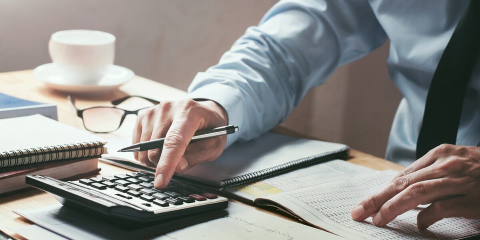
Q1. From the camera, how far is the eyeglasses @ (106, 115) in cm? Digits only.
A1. 104.5

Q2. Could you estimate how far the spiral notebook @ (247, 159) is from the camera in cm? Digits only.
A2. 89.3

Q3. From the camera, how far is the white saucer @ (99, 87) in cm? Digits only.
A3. 112.9

